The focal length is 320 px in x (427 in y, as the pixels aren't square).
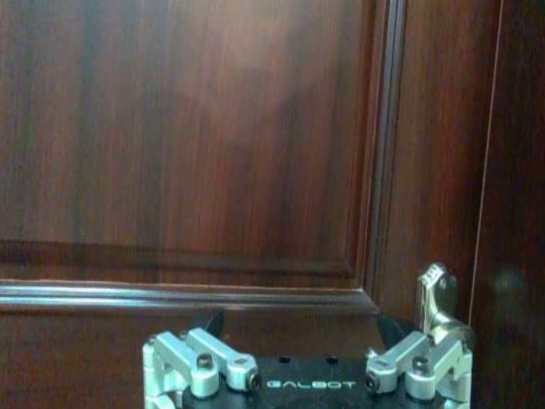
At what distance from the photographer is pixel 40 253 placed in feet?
0.94

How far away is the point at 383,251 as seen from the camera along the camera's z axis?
1.122ft

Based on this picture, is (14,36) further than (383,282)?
No

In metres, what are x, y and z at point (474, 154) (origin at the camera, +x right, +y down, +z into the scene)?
(0.229, -0.043, 0.352)

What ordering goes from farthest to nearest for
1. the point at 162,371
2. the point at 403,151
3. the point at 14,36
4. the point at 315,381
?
the point at 403,151, the point at 14,36, the point at 162,371, the point at 315,381

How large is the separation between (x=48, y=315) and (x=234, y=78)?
9.08 inches

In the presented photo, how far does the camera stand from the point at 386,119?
0.33 metres

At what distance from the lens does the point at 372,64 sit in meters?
0.33

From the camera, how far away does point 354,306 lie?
33.7 centimetres

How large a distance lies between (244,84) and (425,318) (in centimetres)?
26.6

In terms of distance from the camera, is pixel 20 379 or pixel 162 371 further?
pixel 20 379

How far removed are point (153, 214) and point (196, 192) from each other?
0.04 meters

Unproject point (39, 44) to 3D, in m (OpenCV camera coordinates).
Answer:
(-0.196, -0.101, 0.276)

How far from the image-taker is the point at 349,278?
340mm

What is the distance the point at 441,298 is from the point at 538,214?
0.11m

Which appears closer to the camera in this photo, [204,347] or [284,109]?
[204,347]

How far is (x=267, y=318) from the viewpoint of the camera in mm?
321

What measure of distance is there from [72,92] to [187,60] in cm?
10.0

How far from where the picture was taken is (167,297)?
0.31 metres

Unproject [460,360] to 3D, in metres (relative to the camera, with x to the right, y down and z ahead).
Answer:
(0.082, 0.051, 0.135)

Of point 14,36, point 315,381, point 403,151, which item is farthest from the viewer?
point 403,151

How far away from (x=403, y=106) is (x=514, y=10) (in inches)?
5.33

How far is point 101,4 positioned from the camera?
28.3 cm
